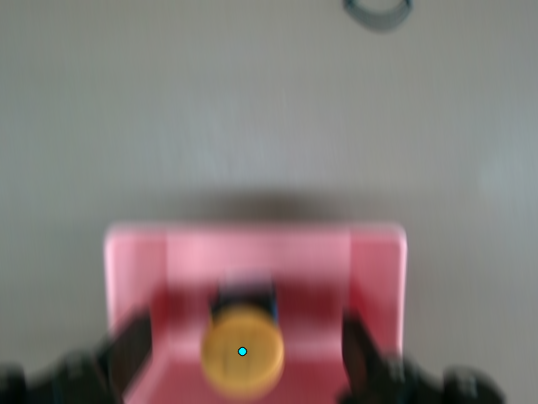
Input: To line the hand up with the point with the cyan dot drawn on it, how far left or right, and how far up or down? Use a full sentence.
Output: Centering the claw on the point with the cyan dot drawn on it means moving it 0.2 cm to the left and 0.5 cm down.
